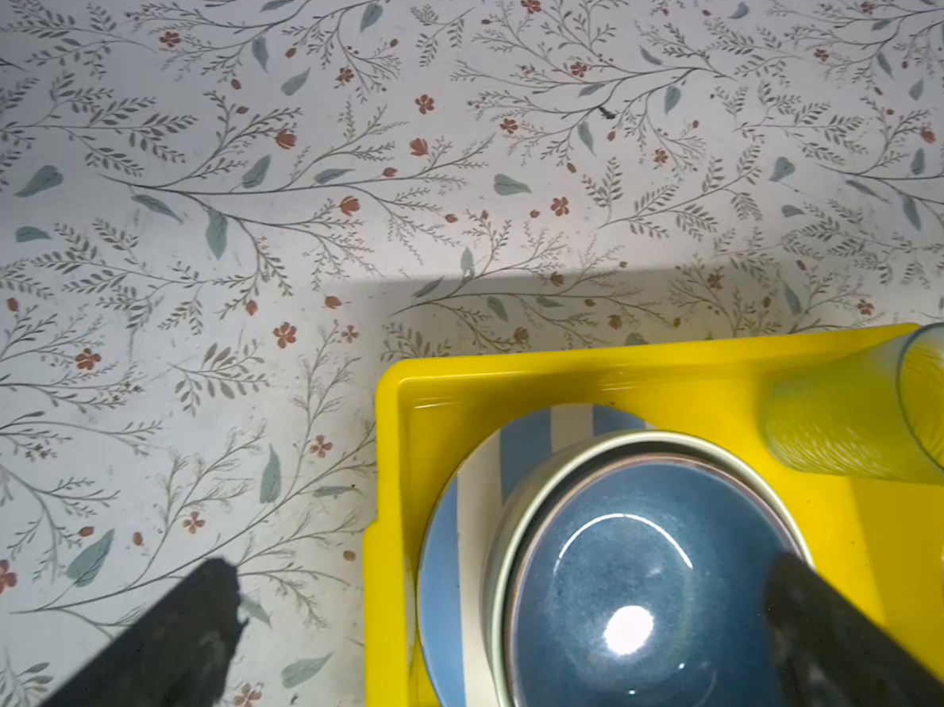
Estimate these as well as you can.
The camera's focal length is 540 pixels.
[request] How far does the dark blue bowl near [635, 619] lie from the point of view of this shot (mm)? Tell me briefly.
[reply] Looks like 280 millimetres.
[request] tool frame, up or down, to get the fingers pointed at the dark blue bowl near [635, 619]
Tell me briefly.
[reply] It's down.
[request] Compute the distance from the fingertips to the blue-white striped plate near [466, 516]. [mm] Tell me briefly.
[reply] About 248 millimetres straight-line.
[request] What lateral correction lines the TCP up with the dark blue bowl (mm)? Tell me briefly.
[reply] About 75 millimetres to the right.
